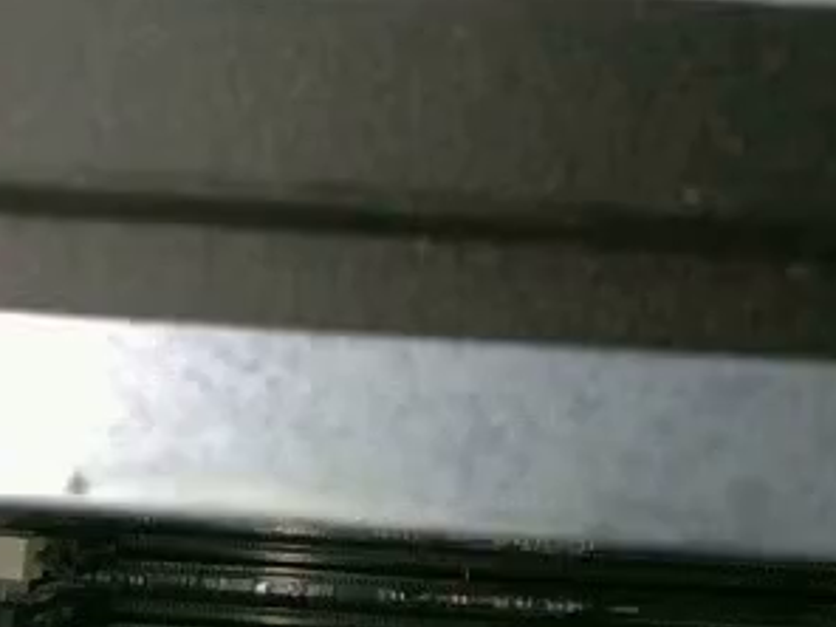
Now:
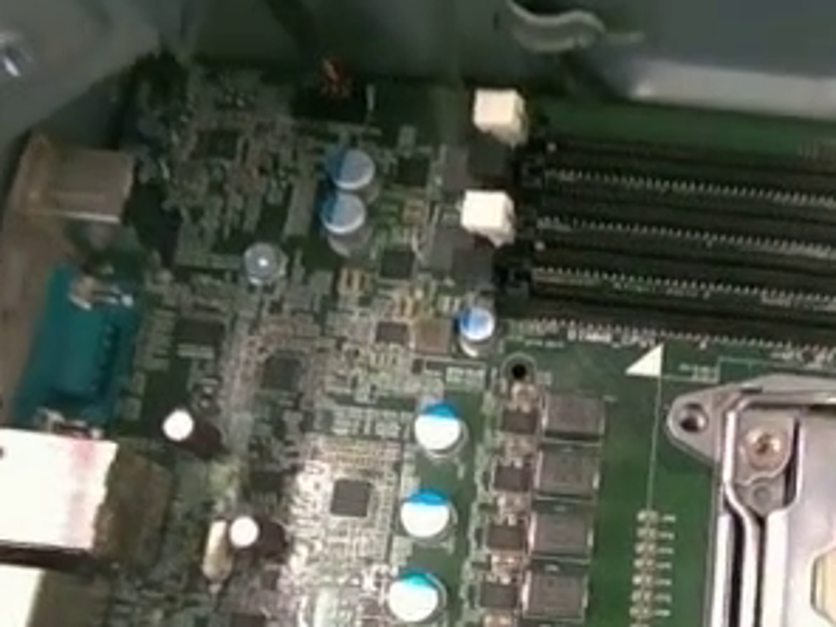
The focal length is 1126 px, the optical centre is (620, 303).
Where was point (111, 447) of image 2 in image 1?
out of view
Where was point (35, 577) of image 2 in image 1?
out of view
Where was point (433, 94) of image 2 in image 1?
out of view
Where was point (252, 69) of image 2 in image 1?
out of view
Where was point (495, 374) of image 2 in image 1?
out of view
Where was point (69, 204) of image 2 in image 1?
out of view
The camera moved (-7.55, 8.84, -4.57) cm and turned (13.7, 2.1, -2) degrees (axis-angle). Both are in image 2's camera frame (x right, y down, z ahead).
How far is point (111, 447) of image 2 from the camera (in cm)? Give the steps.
Match in image 1: out of view, so can't triangulate
Depth by eye ≈ 16.8 cm
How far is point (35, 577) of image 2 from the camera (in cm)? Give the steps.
Match in image 1: out of view, so can't triangulate
Depth by eye ≈ 16.2 cm
